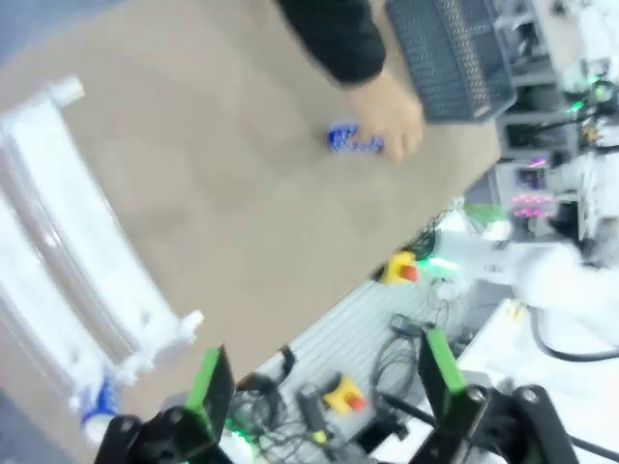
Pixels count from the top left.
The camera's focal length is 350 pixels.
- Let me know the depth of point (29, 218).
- 13.1 in
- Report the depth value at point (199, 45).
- 16.6 in
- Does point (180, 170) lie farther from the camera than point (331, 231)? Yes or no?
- no
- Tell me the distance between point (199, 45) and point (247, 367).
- 19.5 in
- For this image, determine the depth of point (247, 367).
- 21.4 in
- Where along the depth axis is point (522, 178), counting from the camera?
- 96.4 in
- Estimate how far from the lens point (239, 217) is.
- 19.6 in
